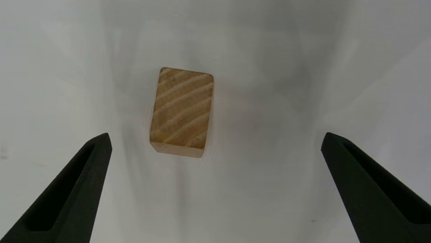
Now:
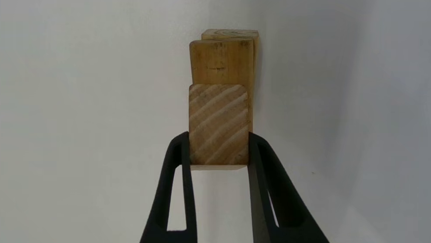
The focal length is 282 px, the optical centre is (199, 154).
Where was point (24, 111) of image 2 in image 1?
out of view
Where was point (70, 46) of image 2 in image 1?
out of view
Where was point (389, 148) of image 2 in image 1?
out of view
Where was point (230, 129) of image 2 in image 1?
moved
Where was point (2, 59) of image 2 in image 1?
out of view
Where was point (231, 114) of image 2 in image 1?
moved
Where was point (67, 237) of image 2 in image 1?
[88, 26]
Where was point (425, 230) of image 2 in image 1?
out of view
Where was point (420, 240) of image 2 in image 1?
out of view
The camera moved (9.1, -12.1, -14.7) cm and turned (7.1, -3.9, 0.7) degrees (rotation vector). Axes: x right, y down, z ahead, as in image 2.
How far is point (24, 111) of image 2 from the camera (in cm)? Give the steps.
In image 1: out of view, so can't triangulate
Depth ≈ 21.1 cm
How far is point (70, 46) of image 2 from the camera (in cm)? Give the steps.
In image 1: out of view, so can't triangulate
Depth ≈ 18.1 cm
